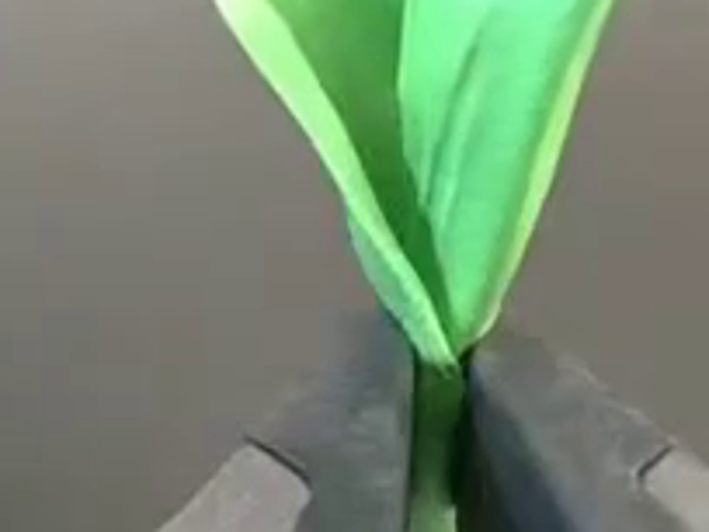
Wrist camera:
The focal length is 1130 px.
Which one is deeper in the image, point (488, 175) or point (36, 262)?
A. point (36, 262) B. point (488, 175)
A.
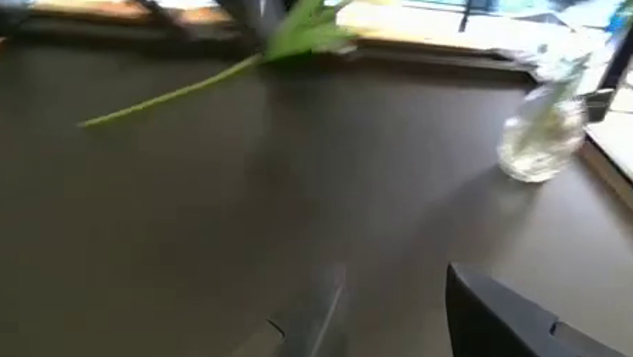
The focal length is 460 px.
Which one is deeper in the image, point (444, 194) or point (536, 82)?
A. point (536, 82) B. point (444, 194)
A.
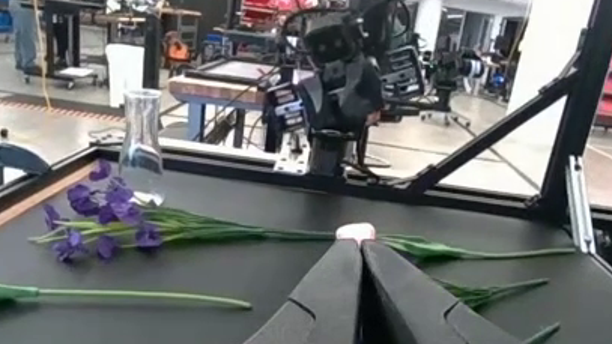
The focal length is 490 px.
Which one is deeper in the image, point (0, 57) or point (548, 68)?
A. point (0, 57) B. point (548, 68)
A.
